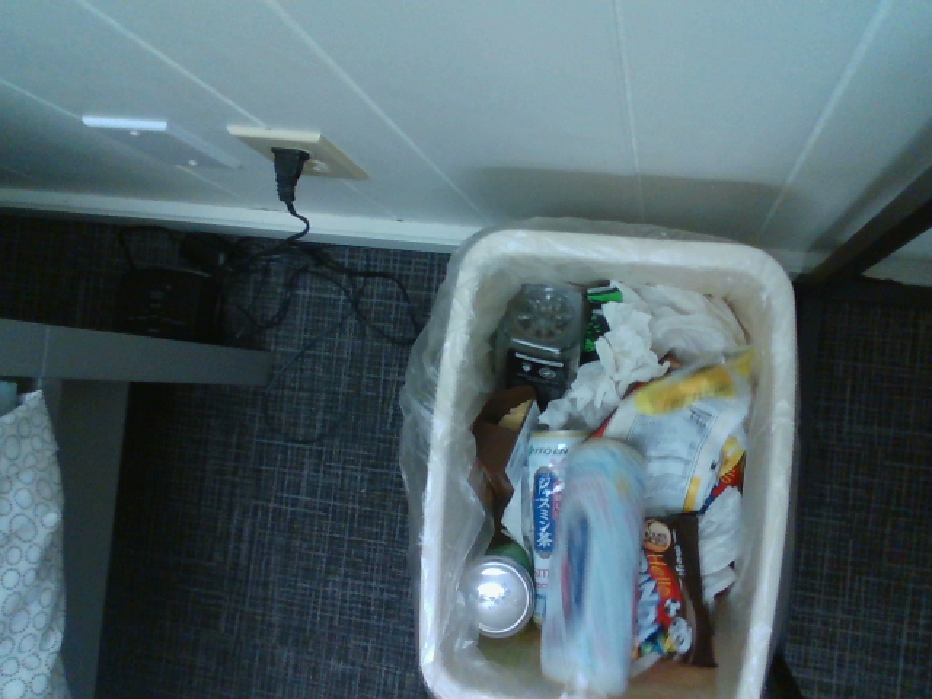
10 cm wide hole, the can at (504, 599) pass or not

Yes

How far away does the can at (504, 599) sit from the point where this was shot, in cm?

69.3 cm

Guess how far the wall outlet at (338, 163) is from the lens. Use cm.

76.3 cm

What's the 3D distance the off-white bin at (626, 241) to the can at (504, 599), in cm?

29.3 cm

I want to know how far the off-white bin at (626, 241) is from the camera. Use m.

0.648 m

